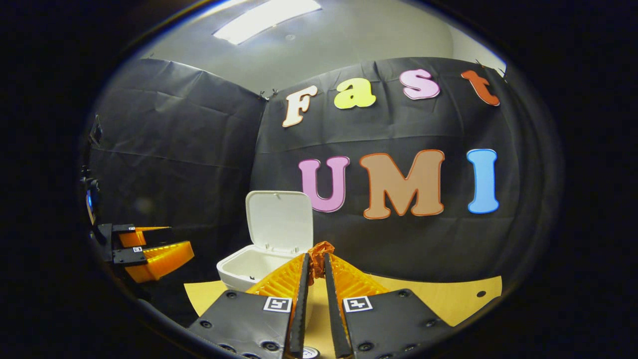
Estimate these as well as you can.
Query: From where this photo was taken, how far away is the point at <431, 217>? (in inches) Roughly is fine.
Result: 20
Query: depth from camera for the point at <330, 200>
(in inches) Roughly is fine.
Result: 31
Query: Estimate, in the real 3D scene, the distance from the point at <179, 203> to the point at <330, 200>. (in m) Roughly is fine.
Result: 0.94
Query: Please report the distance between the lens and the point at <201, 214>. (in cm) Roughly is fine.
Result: 90
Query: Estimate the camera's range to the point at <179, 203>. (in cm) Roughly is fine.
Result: 79
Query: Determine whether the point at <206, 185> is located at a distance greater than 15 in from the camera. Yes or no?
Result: yes
